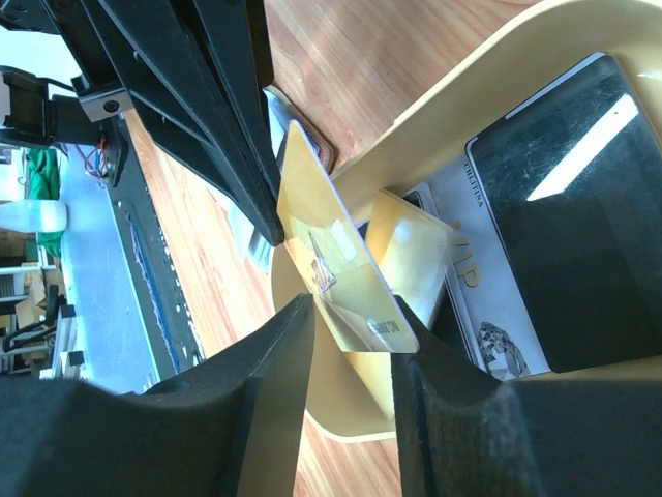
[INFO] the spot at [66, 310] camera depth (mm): 942
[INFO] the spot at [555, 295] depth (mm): 138
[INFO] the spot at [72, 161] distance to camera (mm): 891
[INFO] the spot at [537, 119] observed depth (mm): 140
